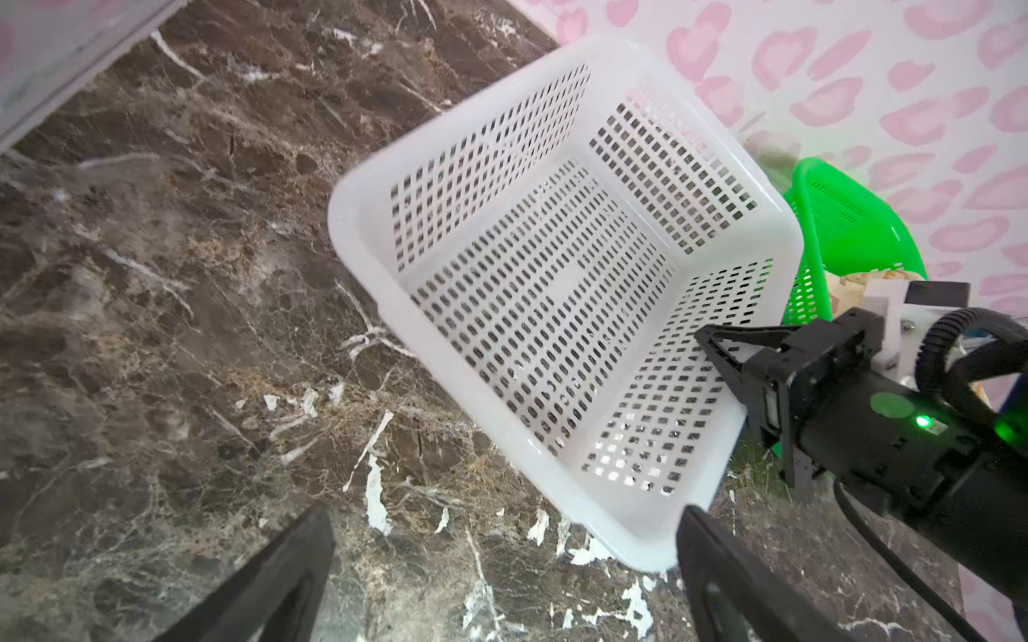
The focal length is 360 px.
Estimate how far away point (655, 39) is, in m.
0.454
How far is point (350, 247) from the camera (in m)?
0.184
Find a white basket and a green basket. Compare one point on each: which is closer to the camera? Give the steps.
White basket: at (569, 223), depth ≈ 37.6 cm
Green basket: at (858, 237), depth ≈ 53.0 cm
Comparison: 37.6 < 53.0
Answer: white basket
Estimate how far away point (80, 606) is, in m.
0.183
